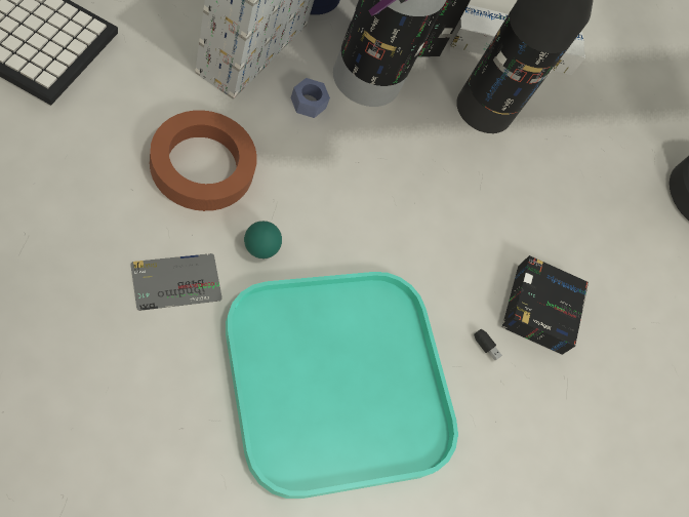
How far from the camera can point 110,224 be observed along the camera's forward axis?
77.8 cm

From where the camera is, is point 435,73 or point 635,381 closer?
point 635,381

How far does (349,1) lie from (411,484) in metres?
0.620

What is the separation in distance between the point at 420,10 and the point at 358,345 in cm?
35.3

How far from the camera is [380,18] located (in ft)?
2.679

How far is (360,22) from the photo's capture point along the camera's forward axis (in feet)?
2.771

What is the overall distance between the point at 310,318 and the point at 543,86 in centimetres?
48.2

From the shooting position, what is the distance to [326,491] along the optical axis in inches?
27.62

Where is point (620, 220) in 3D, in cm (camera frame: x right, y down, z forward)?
(34.1, -4.7, 95.9)

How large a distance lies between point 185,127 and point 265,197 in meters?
0.115

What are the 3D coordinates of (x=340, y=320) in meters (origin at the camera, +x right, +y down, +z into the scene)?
(-0.004, 0.065, 0.796)

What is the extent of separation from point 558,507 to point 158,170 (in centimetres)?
53.2

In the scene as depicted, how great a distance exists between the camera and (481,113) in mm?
939

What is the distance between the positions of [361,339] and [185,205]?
0.769ft

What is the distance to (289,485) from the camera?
707 mm

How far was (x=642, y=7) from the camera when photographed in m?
1.153

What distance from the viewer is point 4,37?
825 millimetres

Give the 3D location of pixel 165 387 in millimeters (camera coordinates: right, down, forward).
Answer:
(-171, 123, 720)

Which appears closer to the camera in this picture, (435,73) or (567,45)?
(567,45)

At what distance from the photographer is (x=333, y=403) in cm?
75.4
